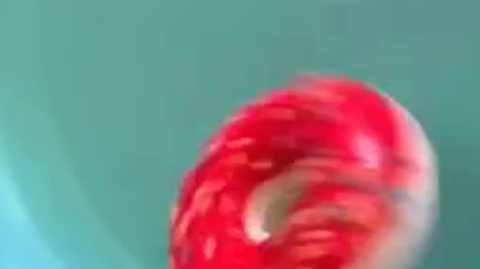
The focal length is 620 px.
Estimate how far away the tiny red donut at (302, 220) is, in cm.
9.3
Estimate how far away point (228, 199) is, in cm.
9.4
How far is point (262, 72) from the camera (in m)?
0.128
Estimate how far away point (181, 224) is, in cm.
10.0
